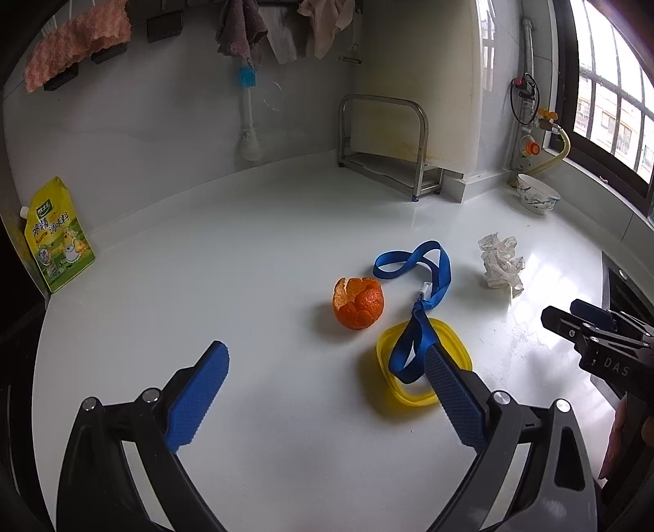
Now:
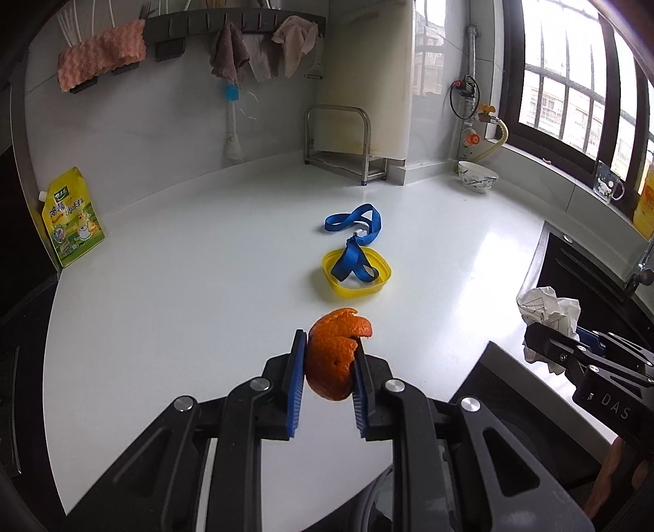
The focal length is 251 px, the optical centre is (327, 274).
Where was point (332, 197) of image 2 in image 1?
[377, 217]
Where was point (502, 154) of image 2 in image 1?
[560, 168]
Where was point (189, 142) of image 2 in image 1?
[194, 140]
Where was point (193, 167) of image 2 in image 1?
[200, 171]
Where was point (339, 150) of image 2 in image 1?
[384, 153]
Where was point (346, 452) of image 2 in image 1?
out of view
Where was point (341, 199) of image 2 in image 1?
[388, 219]
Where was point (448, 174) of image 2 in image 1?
[503, 187]
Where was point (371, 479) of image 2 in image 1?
out of view
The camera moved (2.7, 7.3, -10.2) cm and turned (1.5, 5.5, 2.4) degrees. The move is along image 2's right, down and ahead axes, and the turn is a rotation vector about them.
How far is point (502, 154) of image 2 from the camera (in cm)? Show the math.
Same point in image 1: (560, 168)
Lens distortion: too large to triangulate
Estimated depth ≈ 54.6 cm
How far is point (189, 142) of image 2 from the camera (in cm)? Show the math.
Same point in image 1: (194, 140)
Lens distortion: too large to triangulate
Estimated depth ≈ 42.2 cm
